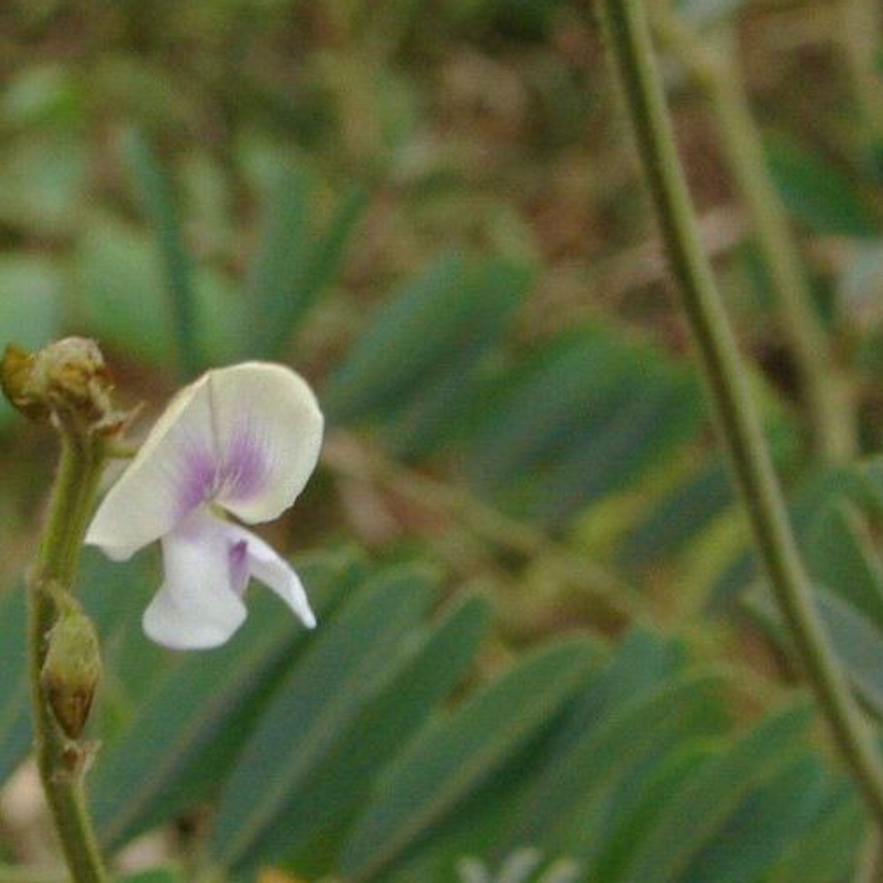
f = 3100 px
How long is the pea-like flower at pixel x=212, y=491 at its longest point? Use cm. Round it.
At full length, the pea-like flower at pixel x=212, y=491 measures close to 2cm.
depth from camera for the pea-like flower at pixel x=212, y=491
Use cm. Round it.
The pea-like flower at pixel x=212, y=491 appears at a camera distance of 21cm.
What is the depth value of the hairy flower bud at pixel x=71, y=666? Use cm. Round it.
In camera coordinates, the hairy flower bud at pixel x=71, y=666 has a depth of 19cm.
